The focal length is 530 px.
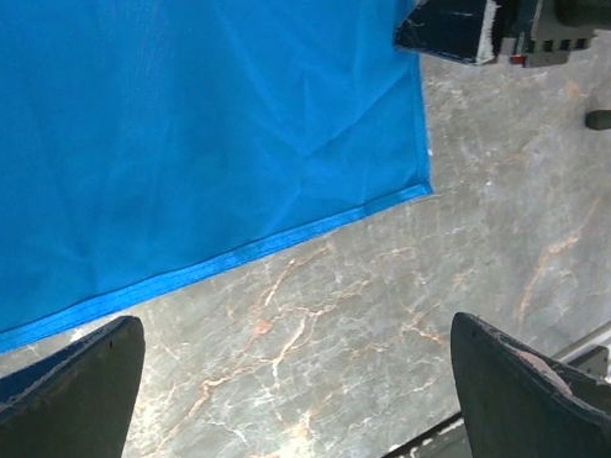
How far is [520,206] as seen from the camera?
1.570 ft

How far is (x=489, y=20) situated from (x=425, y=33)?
5.1cm

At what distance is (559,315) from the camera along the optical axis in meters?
0.547

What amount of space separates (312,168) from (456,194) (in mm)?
147

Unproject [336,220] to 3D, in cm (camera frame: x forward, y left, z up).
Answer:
(33.8, -1.9, 0.5)

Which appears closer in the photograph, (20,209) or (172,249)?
(20,209)

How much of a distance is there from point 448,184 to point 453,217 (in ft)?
0.089

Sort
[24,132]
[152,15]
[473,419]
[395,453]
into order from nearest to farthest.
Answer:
[473,419], [24,132], [152,15], [395,453]

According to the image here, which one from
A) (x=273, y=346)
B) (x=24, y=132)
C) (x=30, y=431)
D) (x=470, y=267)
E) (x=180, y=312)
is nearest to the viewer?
(x=30, y=431)

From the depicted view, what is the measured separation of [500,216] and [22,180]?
1.214 ft

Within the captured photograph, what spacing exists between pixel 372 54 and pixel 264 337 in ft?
0.627

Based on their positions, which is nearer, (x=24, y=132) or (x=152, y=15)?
(x=24, y=132)

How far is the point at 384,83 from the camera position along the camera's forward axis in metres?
0.357

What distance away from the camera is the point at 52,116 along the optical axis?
0.771 feet

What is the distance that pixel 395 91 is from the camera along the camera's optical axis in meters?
0.364

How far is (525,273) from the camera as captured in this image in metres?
0.496

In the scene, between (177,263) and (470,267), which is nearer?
(177,263)

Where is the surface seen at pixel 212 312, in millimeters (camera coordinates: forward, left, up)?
(297, 52, -47)

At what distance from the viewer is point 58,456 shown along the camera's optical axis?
0.308ft

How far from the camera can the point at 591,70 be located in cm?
53.0

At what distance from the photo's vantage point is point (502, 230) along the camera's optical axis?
18.27 inches

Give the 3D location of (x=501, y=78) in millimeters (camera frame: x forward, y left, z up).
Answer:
(439, -159, 121)

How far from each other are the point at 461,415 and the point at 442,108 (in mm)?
261
